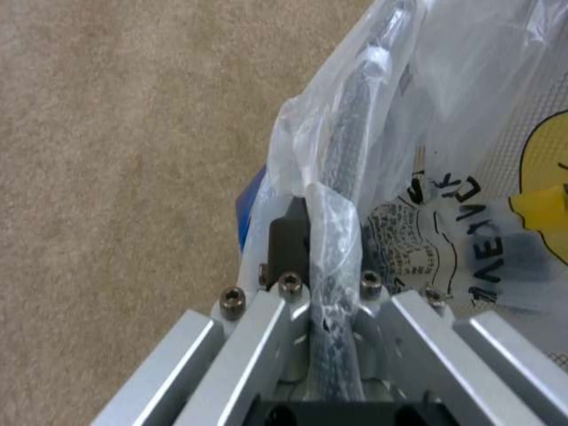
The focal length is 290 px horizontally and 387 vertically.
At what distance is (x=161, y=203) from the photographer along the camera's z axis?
14.17 inches

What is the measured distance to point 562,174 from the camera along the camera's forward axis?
0.182 metres

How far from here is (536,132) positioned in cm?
18.3

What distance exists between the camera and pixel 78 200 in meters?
0.336

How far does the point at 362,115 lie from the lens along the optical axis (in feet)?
0.361

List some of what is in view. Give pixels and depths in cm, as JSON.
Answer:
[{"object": "crinkly plastic bag", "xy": [450, 118], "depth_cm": 19.5}]

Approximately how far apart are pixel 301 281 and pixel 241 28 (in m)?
0.431

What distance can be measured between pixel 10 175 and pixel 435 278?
0.462 m

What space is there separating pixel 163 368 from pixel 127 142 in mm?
358

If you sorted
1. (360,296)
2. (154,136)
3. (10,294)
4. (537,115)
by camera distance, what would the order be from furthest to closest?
(154,136) > (10,294) > (537,115) > (360,296)

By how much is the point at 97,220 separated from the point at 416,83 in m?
0.349

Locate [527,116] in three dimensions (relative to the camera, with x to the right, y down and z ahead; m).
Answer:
(0.157, -0.047, 0.182)

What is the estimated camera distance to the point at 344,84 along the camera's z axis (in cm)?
11.3

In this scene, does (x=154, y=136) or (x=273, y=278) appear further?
(x=154, y=136)

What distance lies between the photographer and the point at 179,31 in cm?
42.3

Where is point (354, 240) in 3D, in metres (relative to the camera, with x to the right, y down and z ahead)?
(0.025, 0.007, 0.102)

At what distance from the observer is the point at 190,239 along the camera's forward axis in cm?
35.9

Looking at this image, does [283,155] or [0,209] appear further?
[0,209]
